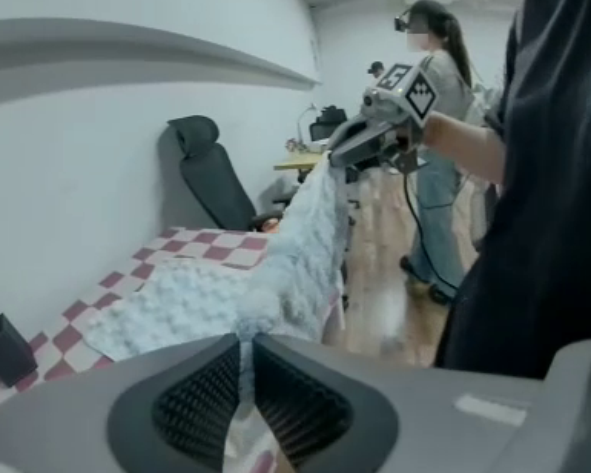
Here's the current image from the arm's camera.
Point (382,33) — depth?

Approximately 337.4 cm

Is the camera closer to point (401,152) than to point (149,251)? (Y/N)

Y

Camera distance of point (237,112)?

Approximately 137.8 cm

